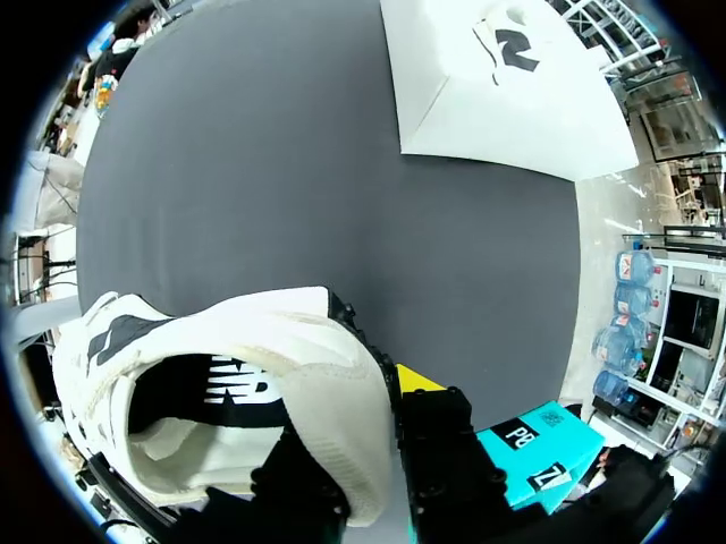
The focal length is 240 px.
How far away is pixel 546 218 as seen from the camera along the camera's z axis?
27.4 cm

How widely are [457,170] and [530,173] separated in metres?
0.12

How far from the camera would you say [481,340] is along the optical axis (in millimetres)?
278

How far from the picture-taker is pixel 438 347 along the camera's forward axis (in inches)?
10.62

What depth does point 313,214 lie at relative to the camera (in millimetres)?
234

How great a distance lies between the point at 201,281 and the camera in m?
0.22

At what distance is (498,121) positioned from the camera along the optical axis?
0.24 meters

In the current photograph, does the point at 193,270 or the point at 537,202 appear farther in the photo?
the point at 537,202

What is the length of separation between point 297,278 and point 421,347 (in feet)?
0.52

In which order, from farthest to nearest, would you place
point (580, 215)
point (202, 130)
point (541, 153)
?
point (580, 215)
point (541, 153)
point (202, 130)

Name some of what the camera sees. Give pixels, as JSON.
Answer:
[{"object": "dark insole", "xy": [228, 397]}]

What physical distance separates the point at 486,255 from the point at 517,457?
290 mm

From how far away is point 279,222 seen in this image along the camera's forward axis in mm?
229

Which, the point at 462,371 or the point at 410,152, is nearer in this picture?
the point at 410,152

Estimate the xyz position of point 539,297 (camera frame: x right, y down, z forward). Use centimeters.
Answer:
(22.8, 2.6, 28.6)

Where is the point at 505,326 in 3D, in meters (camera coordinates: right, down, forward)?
(0.166, 0.064, 0.281)

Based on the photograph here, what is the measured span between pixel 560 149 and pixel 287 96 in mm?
396

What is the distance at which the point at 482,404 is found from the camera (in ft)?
0.96
